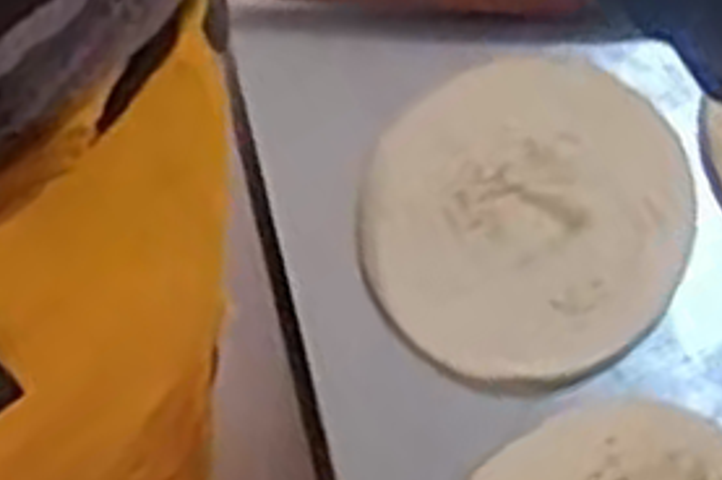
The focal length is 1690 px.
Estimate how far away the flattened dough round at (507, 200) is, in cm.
65.5
